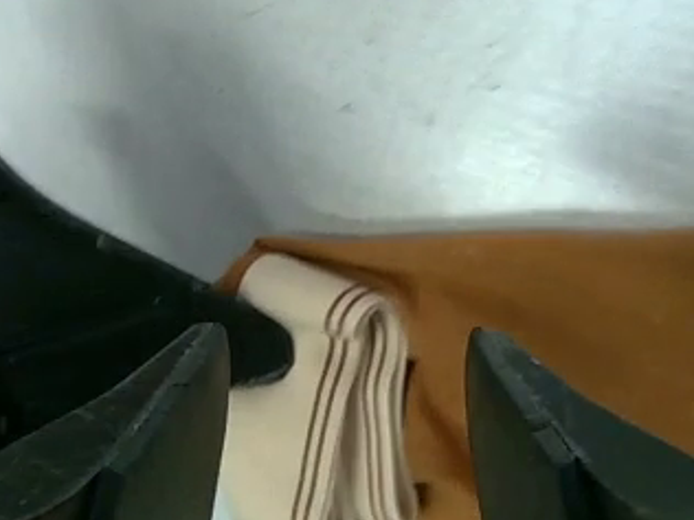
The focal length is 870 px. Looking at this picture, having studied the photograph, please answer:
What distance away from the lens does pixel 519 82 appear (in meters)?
0.192

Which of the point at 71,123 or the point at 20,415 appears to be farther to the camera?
the point at 71,123

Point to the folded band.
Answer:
[334, 411]

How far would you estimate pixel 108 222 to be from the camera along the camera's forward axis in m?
0.301

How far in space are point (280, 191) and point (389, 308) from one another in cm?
5.0

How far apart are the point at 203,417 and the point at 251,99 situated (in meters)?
0.130

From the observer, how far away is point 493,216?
0.680 feet

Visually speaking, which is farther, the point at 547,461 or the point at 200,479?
the point at 200,479

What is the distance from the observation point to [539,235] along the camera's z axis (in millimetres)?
200

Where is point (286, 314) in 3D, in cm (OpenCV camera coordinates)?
(-1.6, 1.4, 23.1)

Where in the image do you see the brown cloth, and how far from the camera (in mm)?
(684, 338), 187 mm

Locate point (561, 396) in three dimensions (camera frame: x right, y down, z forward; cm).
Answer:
(2.6, 1.7, 10.6)

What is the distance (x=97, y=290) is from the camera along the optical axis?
21.3 cm

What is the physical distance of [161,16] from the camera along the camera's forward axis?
0.253 meters

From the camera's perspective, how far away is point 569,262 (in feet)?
0.648

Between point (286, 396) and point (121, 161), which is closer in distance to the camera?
point (286, 396)

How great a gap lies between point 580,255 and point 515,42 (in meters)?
0.050

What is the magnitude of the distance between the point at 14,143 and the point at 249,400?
152 mm

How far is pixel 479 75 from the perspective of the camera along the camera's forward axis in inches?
7.77
